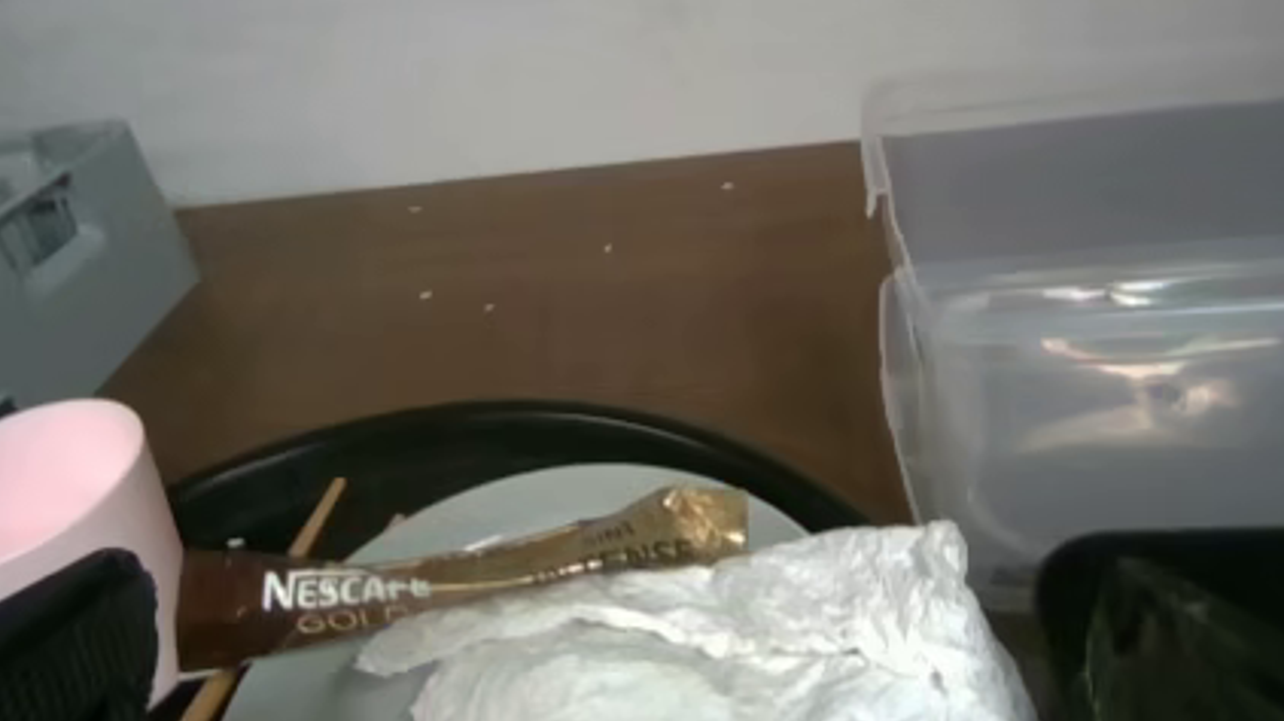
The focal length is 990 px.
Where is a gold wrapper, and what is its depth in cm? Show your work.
Location: (266, 600)
Edge pixels: (180, 612), (744, 537)
Span in the image = sqrt((744 - 180)^2 + (612 - 537)^2) = 569 px
Physical span: about 17.1 cm
Depth = focal length * physical span / span in the image = 990 * 17.1 / 569 = 29.8 cm
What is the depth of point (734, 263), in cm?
50.6
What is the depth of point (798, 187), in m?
0.57
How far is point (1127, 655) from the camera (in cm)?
8.8
